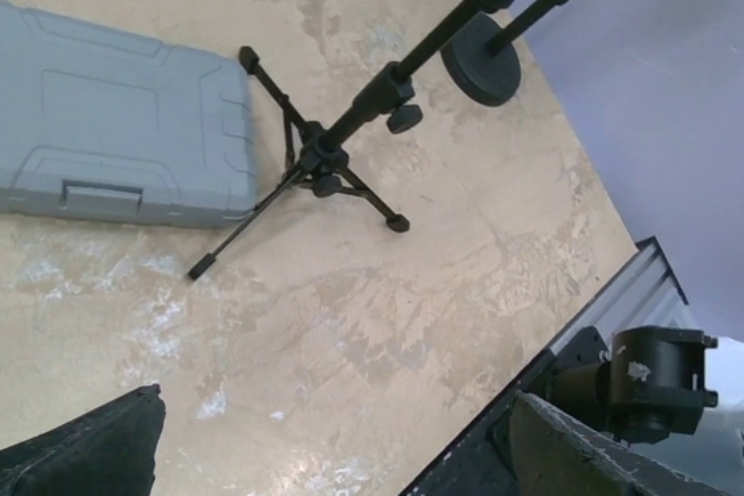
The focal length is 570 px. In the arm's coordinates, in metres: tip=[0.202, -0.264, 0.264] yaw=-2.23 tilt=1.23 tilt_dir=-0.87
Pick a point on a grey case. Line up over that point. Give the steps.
Grey case: at (67, 119)
Spot straight below the gripper: (143, 461)
Gap right in the picture ≈ -0.076 m
Gap up in the picture ≈ 0.186 m
Picture right, in the arm's axes = (cos(yaw), sin(yaw)) = (cos(-2.23), sin(-2.23)) = (-0.612, -0.790)
Picture up, in the arm's axes = (-sin(yaw), cos(yaw)) = (0.790, -0.612)
Move = gap right · picture right + gap up · picture up = -0.076 · (-0.612, -0.790) + 0.186 · (0.790, -0.612) = (0.193, -0.054) m
Target = tip + move = (0.202, -0.264) + (0.193, -0.054) = (0.395, -0.318) m
Distance to move = √(0.193² + (-0.054)²) = 0.200 m
Already lined up (within 0.02 m)? 0.200 ≥ 0.02, so no
